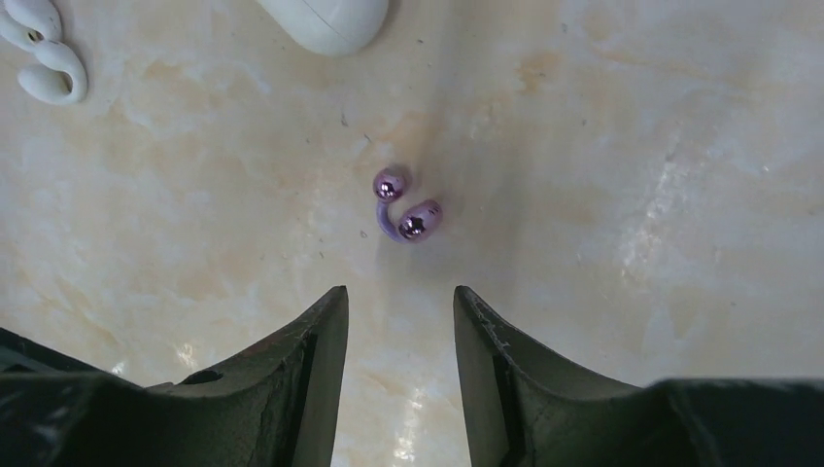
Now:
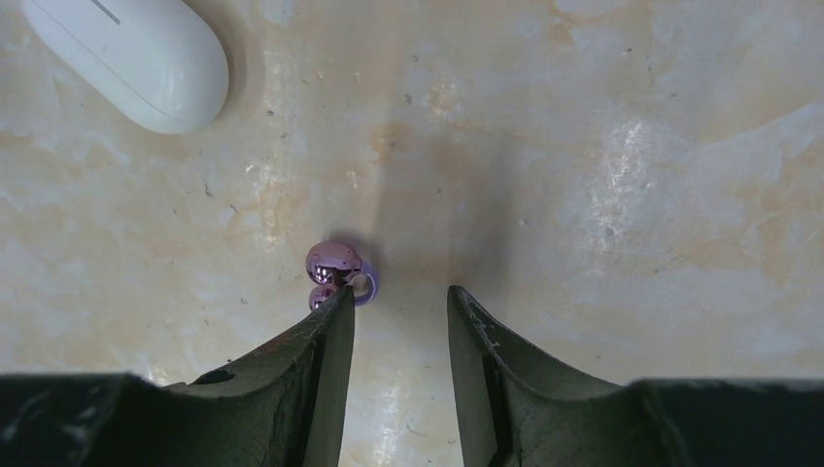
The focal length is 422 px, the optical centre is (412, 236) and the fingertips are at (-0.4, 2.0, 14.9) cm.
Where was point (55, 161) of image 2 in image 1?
[199, 91]
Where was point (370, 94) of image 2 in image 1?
[525, 23]
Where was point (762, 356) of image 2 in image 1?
out of view
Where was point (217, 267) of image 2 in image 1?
[341, 198]
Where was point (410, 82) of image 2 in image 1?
[569, 11]
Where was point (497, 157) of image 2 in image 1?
[651, 88]
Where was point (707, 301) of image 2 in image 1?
out of view
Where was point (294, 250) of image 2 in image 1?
[424, 182]
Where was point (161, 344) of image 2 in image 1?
[272, 278]
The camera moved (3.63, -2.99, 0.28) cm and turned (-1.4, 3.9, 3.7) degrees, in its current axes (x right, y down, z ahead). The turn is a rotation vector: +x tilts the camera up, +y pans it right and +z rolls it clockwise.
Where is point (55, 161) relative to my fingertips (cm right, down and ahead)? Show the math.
Same point in image 1: (199, 91)
Lens distortion: small
Without the rotation = (199, 91) rotated by (1.4, -3.9, -3.7) degrees = (150, 89)
Disparity in x = 150 - 55 = 95 px
Pixels from centre = 150 - 412 = -262 px
Depth = (focal length × move right - pixels from centre × move ahead) / disparity = (422 × 3.63 - (-262) × 0.28) / 95 = (1531.86 - (-73.36)) / 95 = 1605.22 / 95 = 16.9 cm
Right of the camera ≈ -14.5 cm
Down from the camera ≈ -3.0 cm
From the fingertips = (right, down, depth) - fingertips = (-14.5, -3.0, 16.9) - (-0.4, 2.0, 14.9) = (-14.1, -5.0, 2.0) cm
Would the fingertips close on that exact spot? no
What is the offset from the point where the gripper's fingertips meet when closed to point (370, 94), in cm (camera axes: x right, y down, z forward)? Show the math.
Same point in image 1: (525, 23)
Lens distortion: small
Without the rotation = (525, 23) rotated by (1.4, -3.9, -3.7) degrees = (482, 7)
Disparity in x = 482 - 370 = 112 px
Pixels from centre = 482 - 412 = 70 px
Depth = (focal length × move right - pixels from centre × move ahead) / disparity = (422 × 3.63 - 70 × 0.28) / 112 = (1531.86 - 19.6) / 112 = 1512.26 / 112 = 13.5 cm
Right of the camera = (x - centre x) × depth / focal length = (370 - 412) × 13.5 / 422 = -1.3 cm
Down from the camera = (y - centre y) × depth / focal length = (94 - 236) × 13.5 / 422 = -4.5 cm
From the fingertips = (right, down, depth) - fingertips = (-1.3, -4.5, 13.5) - (-0.4, 2.0, 14.9) = (-0.9, -6.5, -1.4) cm
Would the fingertips close on that exact spot? no
